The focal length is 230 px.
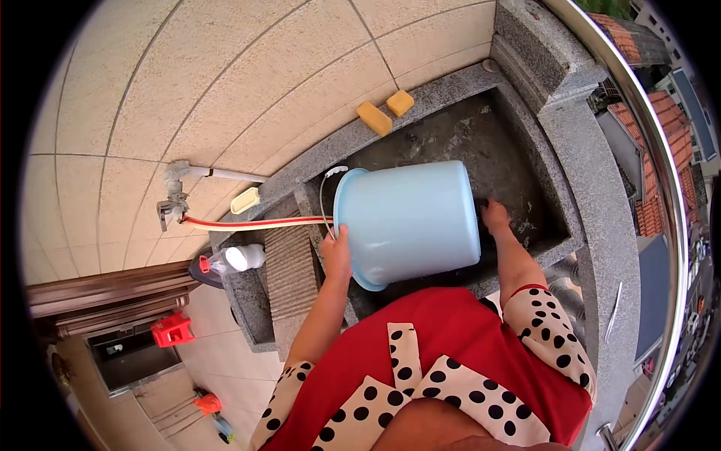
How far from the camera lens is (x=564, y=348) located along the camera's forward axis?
0.152m

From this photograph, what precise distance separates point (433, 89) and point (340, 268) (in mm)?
498

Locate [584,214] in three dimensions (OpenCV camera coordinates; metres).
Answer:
(0.523, -0.033, 0.398)

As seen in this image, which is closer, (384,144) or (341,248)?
(341,248)

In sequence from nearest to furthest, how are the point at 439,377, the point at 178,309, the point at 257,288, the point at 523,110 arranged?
the point at 439,377
the point at 523,110
the point at 257,288
the point at 178,309

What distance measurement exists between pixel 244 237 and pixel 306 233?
514mm

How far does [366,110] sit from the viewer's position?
1.749 feet

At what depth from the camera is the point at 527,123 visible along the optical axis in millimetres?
441

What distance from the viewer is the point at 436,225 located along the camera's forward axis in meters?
0.493

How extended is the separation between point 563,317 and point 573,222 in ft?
1.109

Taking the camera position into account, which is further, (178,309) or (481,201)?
(178,309)

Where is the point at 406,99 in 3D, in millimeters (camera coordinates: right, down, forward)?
(78, -317, 506)

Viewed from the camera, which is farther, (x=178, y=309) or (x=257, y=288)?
(x=178, y=309)

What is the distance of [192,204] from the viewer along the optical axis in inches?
22.56

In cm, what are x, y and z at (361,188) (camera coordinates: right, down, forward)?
(-3.2, -9.7, 55.9)

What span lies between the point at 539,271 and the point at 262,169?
754mm

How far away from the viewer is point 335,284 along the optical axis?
426 mm

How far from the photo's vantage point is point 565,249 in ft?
1.403

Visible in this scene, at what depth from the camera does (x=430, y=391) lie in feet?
0.573

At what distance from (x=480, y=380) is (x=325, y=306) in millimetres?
300

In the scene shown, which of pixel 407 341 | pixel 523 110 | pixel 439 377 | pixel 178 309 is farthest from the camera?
pixel 178 309

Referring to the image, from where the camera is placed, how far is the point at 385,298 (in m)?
0.727

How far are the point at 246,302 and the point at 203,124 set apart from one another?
76.9 cm
